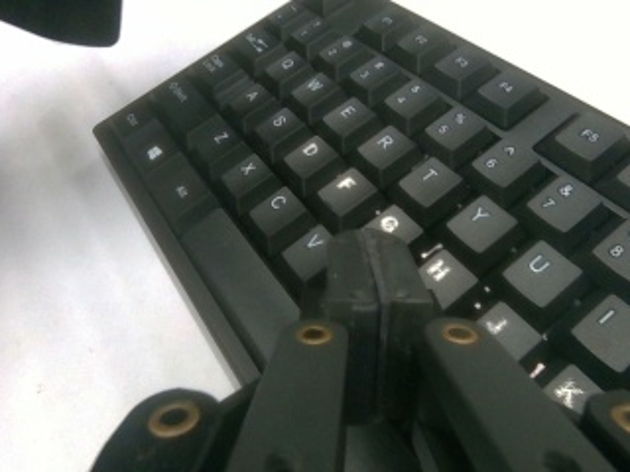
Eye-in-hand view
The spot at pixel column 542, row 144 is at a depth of 12.0 centimeters.
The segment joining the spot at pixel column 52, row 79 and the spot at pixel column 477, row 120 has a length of 21.3 centimeters.
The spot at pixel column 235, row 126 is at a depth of 15.6 centimeters.
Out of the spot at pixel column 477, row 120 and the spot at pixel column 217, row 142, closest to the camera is the spot at pixel column 477, row 120.
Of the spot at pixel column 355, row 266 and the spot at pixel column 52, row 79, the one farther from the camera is the spot at pixel column 52, row 79.
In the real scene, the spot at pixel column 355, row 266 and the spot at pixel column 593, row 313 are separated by 5.6 centimeters, point to point.
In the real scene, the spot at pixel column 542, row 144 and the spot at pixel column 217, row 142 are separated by 10.2 centimeters, point to point.
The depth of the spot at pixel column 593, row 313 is 9.3 centimeters.
